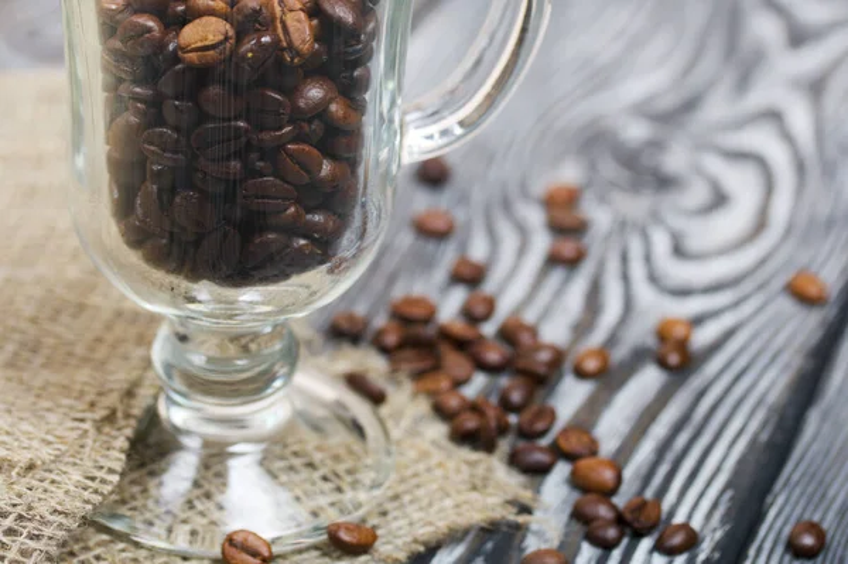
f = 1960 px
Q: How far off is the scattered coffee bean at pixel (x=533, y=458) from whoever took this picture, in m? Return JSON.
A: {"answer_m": 0.445}
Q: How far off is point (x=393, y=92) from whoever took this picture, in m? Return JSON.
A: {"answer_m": 0.401}
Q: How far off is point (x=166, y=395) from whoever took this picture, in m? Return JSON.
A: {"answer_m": 0.435}
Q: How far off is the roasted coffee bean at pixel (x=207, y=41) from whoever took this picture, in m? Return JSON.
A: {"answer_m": 0.364}
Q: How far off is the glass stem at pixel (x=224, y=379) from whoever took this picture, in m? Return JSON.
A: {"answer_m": 0.420}
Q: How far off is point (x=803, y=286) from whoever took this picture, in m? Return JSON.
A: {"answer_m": 0.526}
